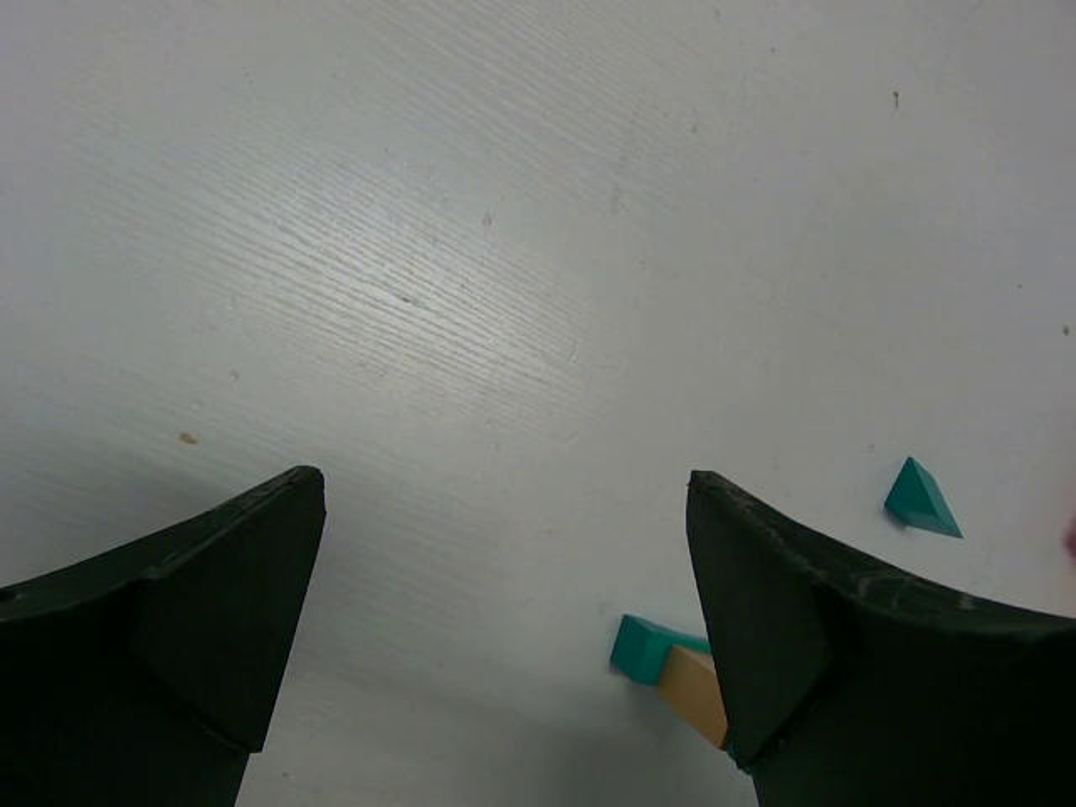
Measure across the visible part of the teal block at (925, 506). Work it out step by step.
Actual size ≈ 2.6 cm
Edge pixels: (908, 525), (941, 491)
Size in the image = sqrt((941 - 908)^2 + (525 - 491)^2) = 47 px
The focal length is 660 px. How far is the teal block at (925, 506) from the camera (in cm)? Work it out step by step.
Distance = focal length * actual size / size in the image = 660 * 2.6 / 47 = 36.5 cm
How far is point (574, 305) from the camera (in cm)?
30.8
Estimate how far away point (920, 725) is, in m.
0.061
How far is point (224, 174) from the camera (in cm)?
25.3
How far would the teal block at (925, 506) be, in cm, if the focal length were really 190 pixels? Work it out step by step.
Distance = focal length * actual size / size in the image = 190 * 2.6 / 47 = 10.5 cm
